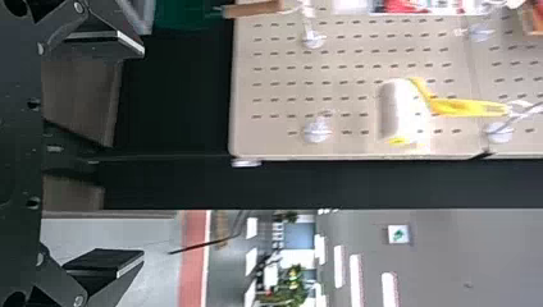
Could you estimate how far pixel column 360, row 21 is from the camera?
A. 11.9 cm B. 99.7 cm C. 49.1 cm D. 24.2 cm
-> C
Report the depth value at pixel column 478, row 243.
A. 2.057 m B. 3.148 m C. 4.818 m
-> B
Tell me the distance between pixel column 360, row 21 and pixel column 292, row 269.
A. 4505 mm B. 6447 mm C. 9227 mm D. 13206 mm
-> A
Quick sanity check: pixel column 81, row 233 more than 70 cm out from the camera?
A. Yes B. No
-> A
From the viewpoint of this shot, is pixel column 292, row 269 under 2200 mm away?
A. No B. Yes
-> A
